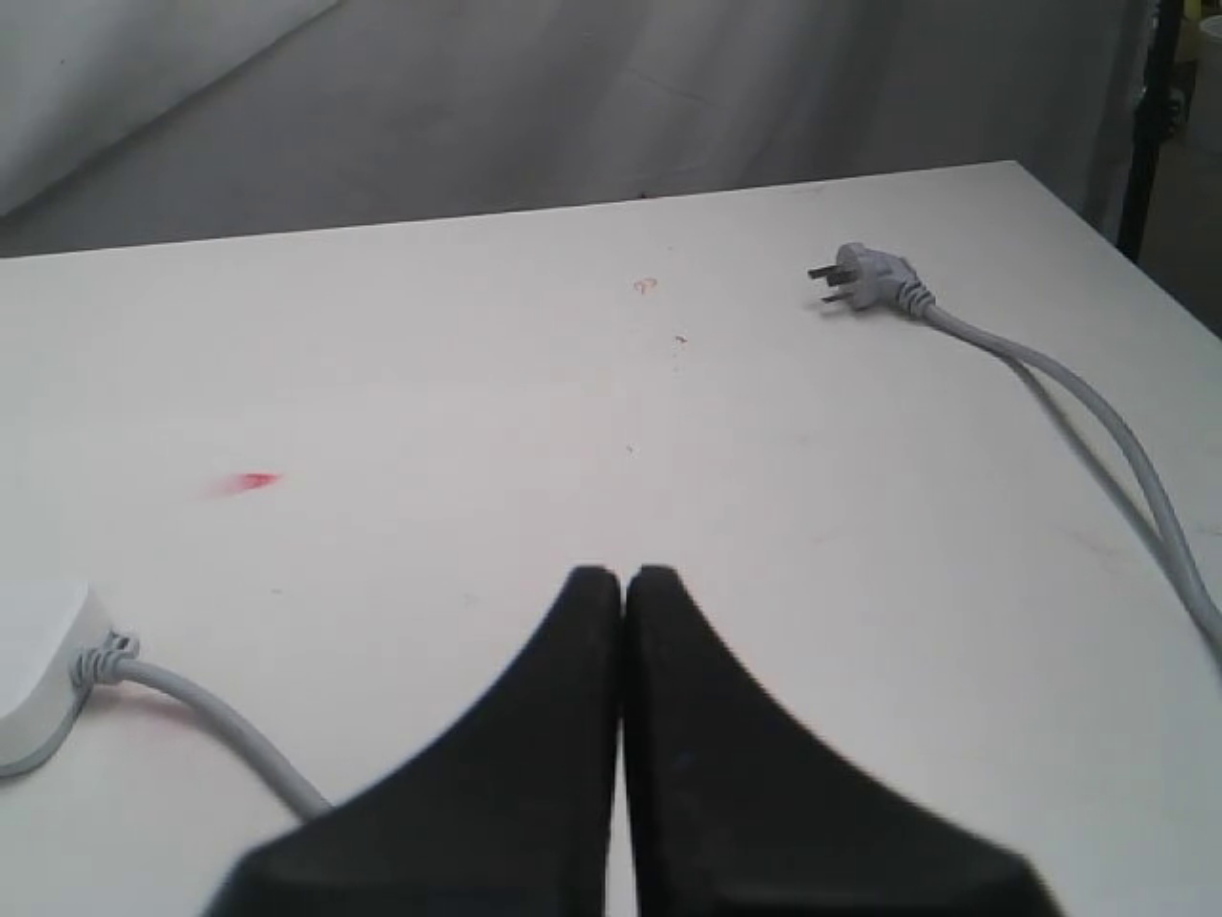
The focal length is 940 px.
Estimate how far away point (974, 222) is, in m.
0.595
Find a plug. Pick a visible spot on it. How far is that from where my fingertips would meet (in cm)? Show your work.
Where the fingertips would meet: at (621, 683), depth ≈ 12.0 cm
Plug: at (867, 277), depth ≈ 50.5 cm
Forward = object depth - fingertip depth = 50.5 - 12.0 = 38.5 cm
Right of the fingertips ≈ 13.7 cm
Down from the fingertips ≈ -10.9 cm
Straight-line distance = sqrt(forward^2 + right^2 + down^2) = sqrt(38.5^2 + 13.7^2 + (-10.9)^2) = 42.3 cm
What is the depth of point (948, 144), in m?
0.947
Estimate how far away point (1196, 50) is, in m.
2.431
